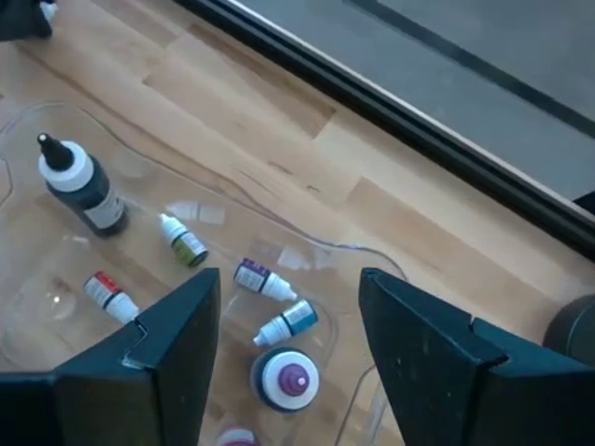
Let me know the depth of the spot at pixel (x=557, y=53).
164.0 centimeters
does the camera sit more than 20 centimeters from the spot at pixel (x=186, y=140)
yes
Measure how far the spot at pixel (x=231, y=349) and the spot at pixel (x=257, y=299) are from each other.
4.3 centimeters
In this picture, how far from the camera is the spot at pixel (x=257, y=299)?
31.5 centimeters
